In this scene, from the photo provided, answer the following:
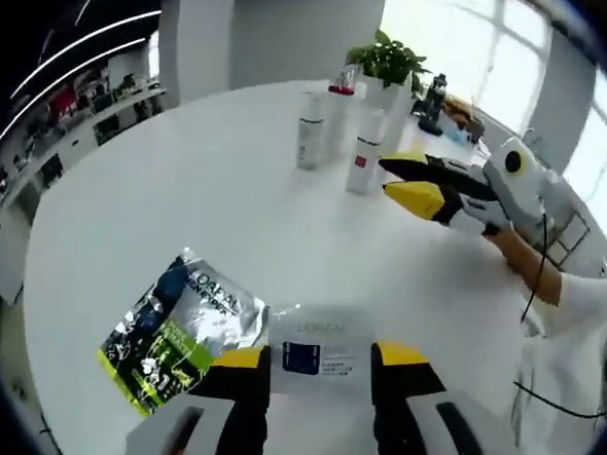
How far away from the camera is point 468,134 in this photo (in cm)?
65.9

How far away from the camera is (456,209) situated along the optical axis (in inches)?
5.81

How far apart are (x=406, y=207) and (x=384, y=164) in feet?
0.160

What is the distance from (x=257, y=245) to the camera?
229 millimetres

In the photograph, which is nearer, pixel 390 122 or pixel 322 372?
pixel 322 372

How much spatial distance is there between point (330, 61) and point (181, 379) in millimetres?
2790

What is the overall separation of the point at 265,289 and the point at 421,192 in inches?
6.25

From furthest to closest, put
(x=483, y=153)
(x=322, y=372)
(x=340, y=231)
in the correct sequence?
1. (x=483, y=153)
2. (x=340, y=231)
3. (x=322, y=372)

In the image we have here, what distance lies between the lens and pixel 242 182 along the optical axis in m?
0.308

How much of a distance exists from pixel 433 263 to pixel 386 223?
0.266 feet

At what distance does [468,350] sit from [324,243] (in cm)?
20.3

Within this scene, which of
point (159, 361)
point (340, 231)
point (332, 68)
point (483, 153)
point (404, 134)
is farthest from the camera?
point (332, 68)

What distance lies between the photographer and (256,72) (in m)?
2.587

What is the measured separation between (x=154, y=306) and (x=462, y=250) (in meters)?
0.385

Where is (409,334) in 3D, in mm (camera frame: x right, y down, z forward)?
(99, 98, 168)

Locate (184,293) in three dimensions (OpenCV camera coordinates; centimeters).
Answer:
(-11.6, 6.1, 18.2)

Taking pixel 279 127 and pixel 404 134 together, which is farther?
pixel 404 134

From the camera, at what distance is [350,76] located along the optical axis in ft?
0.929

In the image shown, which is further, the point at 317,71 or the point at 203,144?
the point at 317,71

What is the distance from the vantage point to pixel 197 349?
0.147 metres

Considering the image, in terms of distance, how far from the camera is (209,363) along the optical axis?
0.462 feet

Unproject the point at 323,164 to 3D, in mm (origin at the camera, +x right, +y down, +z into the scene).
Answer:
(33, -107, 359)

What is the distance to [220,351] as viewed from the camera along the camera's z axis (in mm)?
149
